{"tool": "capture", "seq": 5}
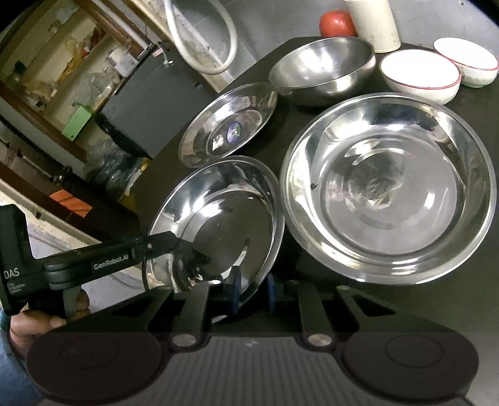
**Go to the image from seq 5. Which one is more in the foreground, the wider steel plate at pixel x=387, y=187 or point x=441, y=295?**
point x=441, y=295

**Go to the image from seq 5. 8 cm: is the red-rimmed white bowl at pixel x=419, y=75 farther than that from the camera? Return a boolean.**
True

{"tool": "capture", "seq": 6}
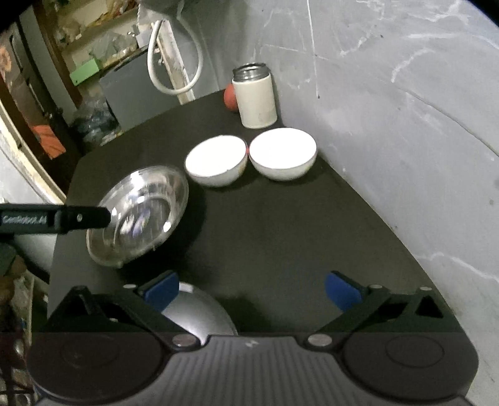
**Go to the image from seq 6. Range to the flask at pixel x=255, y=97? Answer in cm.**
34.5

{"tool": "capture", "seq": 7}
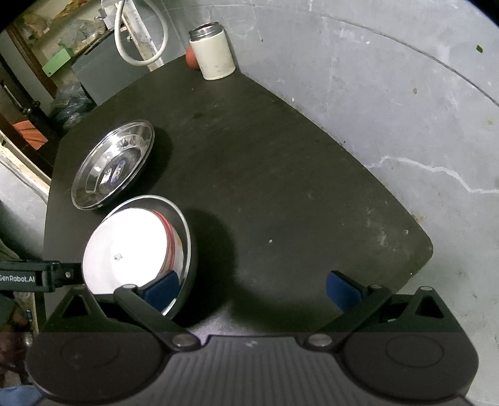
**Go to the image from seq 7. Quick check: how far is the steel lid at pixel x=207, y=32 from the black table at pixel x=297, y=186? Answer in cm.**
32.4

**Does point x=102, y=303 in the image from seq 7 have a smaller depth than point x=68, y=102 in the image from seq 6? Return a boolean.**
True

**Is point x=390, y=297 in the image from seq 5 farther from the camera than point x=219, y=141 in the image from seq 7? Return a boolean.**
False

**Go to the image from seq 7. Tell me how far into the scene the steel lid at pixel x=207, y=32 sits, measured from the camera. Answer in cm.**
30.4

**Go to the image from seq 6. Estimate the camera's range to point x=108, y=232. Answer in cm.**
28.0

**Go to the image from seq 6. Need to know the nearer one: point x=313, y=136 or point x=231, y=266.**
point x=231, y=266

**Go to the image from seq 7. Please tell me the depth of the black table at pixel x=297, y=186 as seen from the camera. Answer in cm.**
23.5

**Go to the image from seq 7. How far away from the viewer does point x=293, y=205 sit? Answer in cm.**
22.6

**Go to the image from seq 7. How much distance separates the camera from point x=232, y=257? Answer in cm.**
21.3

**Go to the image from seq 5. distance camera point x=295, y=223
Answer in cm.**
14.7

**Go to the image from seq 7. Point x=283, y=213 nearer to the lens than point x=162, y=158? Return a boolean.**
True

